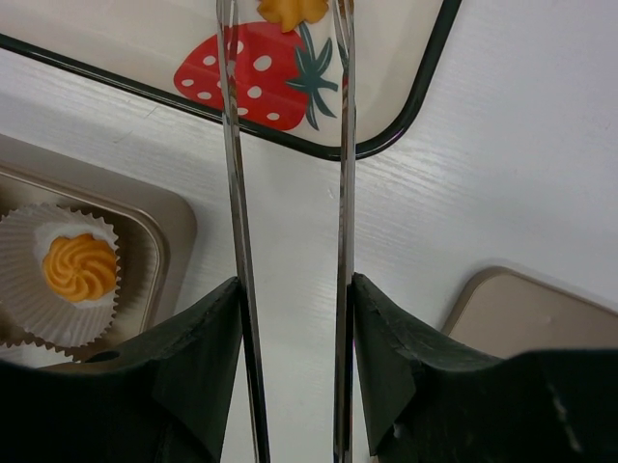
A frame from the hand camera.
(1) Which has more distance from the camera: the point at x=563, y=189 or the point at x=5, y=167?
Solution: Probably the point at x=563, y=189.
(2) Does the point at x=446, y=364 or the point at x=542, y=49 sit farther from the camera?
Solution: The point at x=542, y=49 lies farther out.
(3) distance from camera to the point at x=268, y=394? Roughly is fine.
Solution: The point at x=268, y=394 sits about 26 centimetres away.
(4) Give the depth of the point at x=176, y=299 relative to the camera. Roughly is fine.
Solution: It's about 23 centimetres away.
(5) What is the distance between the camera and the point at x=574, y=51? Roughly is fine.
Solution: The point at x=574, y=51 sits about 21 centimetres away.
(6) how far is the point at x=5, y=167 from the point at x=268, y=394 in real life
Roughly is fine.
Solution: I'd say 20 centimetres.
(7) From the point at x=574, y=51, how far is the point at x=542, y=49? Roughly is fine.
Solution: ~2 centimetres
